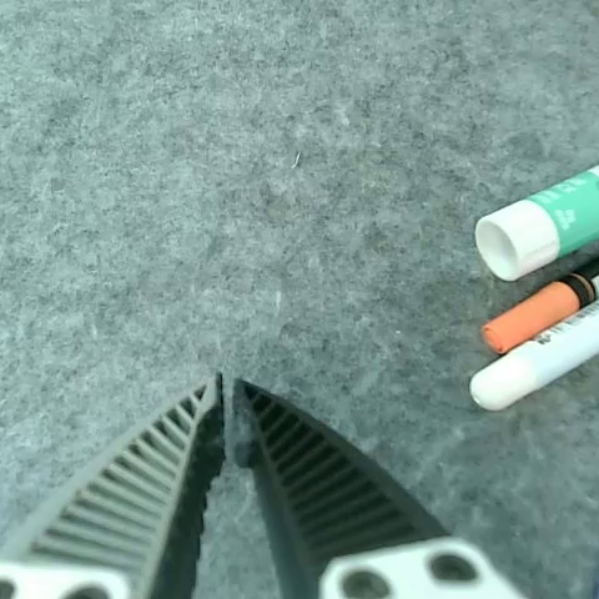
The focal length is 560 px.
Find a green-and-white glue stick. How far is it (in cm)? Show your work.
Pixel: (573, 207)
Endpoints: (568, 179), (596, 239)
Size in pixels = √((596 − 568)² + (239 − 179)²) = 66 px
Real size ≈ 1.8 cm
Distance = focal length × real size / size in pixels = 560 × 1.8 / 66 = 15.3 cm
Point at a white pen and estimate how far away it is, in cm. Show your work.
Pixel: (577, 351)
Endpoints: (566, 320), (589, 358)
Size in pixels = √((589 − 566)² + (358 − 320)²) = 44 px
Real size ≈ 1.1 cm
Distance = focal length × real size / size in pixels = 560 × 1.1 / 44 = 14.0 cm
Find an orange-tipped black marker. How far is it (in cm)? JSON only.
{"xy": [570, 298], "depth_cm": 15.4}
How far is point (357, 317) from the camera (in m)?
0.161
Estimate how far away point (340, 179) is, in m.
0.174
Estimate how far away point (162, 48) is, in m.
0.188
